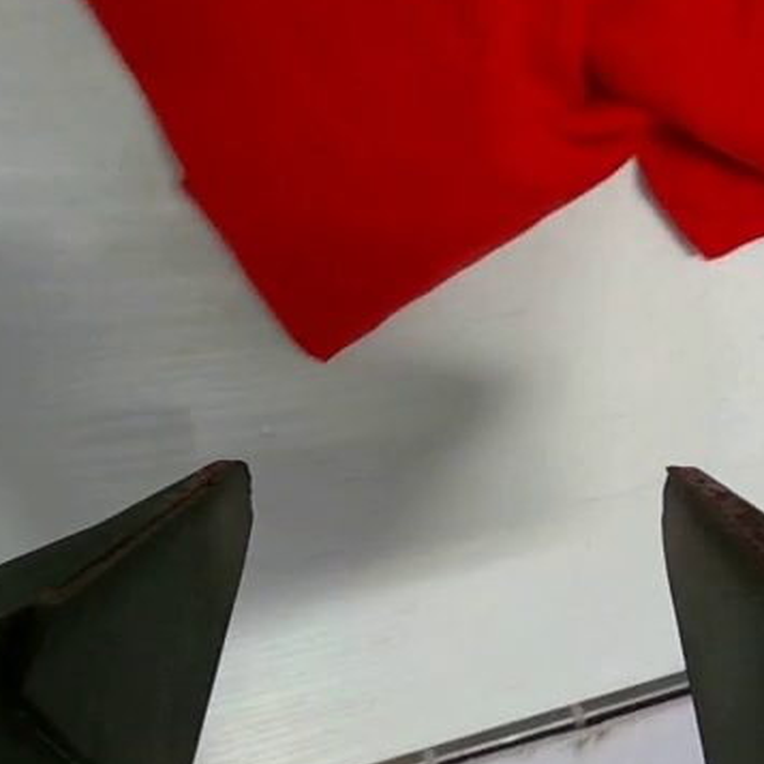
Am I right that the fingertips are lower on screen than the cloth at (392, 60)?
Yes.
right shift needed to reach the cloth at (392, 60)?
No
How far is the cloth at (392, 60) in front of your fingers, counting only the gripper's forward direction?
55 mm along the approach axis.
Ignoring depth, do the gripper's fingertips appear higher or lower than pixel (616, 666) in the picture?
In the picture, the gripper's fingertips appear higher than pixel (616, 666).
